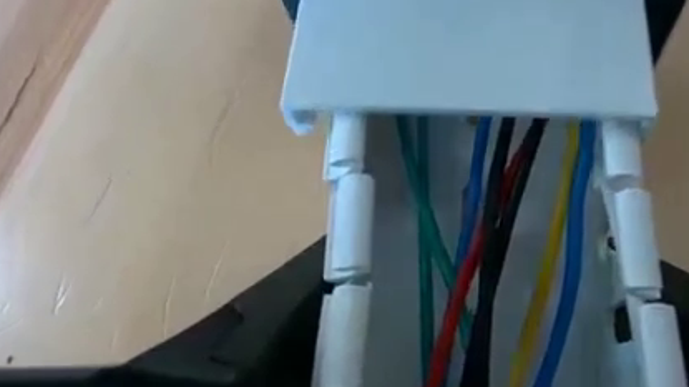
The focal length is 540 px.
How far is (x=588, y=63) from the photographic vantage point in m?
0.085

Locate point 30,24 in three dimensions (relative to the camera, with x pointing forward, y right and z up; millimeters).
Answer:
(194, -105, 58)

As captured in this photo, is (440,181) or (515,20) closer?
(515,20)

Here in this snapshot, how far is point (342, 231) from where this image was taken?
3.31 inches

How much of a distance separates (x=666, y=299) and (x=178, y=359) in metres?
0.067

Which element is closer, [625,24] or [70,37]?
[625,24]

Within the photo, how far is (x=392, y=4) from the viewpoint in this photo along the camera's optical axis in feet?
0.312

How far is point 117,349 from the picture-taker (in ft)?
0.489

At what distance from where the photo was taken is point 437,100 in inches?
3.46

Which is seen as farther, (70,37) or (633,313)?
(70,37)

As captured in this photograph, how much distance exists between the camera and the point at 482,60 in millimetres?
89

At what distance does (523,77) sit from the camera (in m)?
0.086

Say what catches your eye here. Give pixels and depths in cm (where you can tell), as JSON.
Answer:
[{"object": "cables", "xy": [487, 294]}, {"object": "flat white cover", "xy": [470, 2], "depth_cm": 9.3}]

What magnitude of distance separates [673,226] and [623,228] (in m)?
0.065

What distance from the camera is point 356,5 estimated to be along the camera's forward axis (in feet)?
0.313

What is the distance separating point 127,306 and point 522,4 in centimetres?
12.5

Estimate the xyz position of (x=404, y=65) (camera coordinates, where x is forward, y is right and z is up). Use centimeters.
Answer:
(9.1, 1.0, 2.2)

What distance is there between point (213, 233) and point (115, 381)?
0.118 metres
